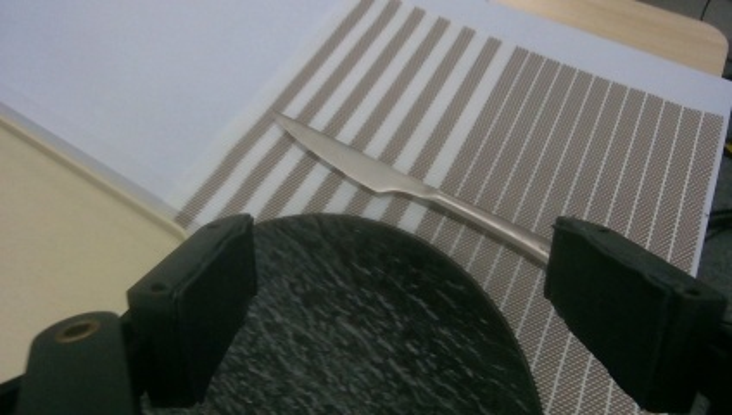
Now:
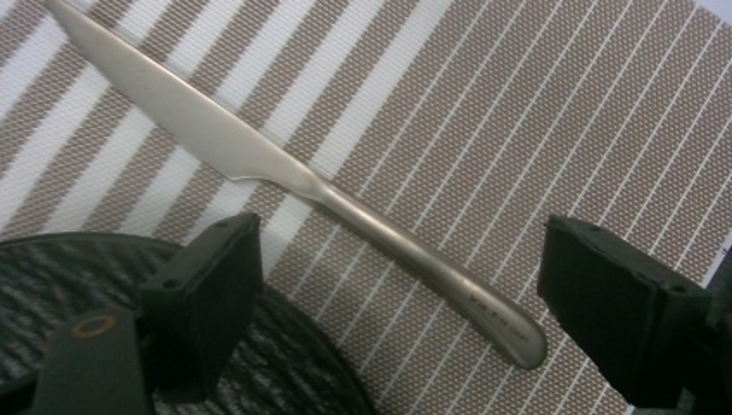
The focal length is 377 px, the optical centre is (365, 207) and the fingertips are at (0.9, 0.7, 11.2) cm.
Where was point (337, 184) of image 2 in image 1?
[442, 189]
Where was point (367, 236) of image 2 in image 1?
[464, 220]
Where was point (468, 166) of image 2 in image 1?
[519, 174]
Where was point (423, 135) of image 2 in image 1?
[488, 159]
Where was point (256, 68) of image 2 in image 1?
[387, 135]
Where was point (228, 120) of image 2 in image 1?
[373, 162]
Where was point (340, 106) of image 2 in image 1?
[437, 149]
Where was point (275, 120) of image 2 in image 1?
[401, 159]
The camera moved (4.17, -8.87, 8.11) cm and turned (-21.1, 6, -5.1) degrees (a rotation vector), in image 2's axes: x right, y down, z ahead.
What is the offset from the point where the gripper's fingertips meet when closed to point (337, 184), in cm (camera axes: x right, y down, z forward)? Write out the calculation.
In image 1: (442, 189)
Lens distortion: small
Without the rotation = (442, 189) rotated by (21.1, -6, 5.1) degrees = (414, 48)
Shift in y = 48 − 184 = -136 px
Pixels from centre = 48 − 207 = -159 px
Depth = (focal length × move down − pixels from centre × move ahead) ÷ shift = (377 × (-8.87) − (-159) × 8.11) ÷ (-136) = (-3343.99 − (-1289.49)) ÷ (-136) = -2054.5 ÷ (-136) = 15.1 cm
Right of the camera = (x − centre x) × depth ÷ focal length = (337 − 365) × 15.1 ÷ 377 = -1.1 cm
Down from the camera = (y − centre y) × depth ÷ focal length = (184 − 207) × 15.1 ÷ 377 = -0.9 cm
From the fingertips = (right, down, depth) − fingertips = (-1.1, -0.9, 15.1) − (0.9, 0.7, 11.2) = (-2.0, -1.6, 3.9) cm
Is that point where the fingertips would close? no
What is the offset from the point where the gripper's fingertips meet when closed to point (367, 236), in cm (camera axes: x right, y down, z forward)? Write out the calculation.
In image 1: (464, 220)
Lens distortion: small
Without the rotation = (464, 220) rotated by (21.1, -6, 5.1) degrees = (431, 85)
Shift in y = 85 − 236 = -151 px
Pixels from centre = 85 − 207 = -122 px
Depth = (focal length × move down − pixels from centre × move ahead) ÷ shift = (377 × (-8.87) − (-122) × 8.11) ÷ (-151) = (-3343.99 − (-989.42)) ÷ (-151) = -2354.57 ÷ (-151) = 15.6 cm
Right of the camera = (x − centre x) × depth ÷ focal length = (367 − 365) × 15.6 ÷ 377 = 0.1 cm
Down from the camera = (y − centre y) × depth ÷ focal length = (236 − 207) × 15.6 ÷ 377 = 1.2 cm
From the fingertips = (right, down, depth) − fingertips = (0.1, 1.2, 15.6) − (0.9, 0.7, 11.2) = (-0.8, 0.5, 4.4) cm
Is that point where the fingertips would close? no
